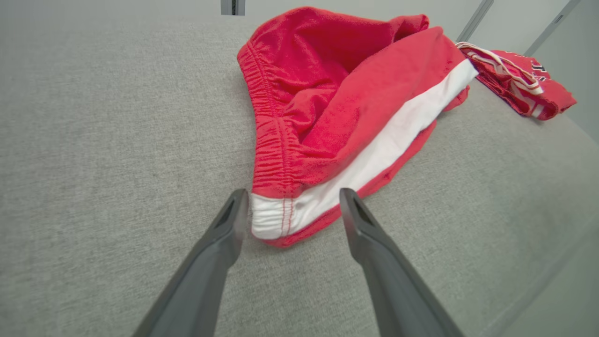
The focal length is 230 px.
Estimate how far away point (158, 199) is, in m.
0.14
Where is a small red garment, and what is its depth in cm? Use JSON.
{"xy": [514, 75], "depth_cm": 32.1}
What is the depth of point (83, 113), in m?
0.16
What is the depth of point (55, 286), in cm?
10.1
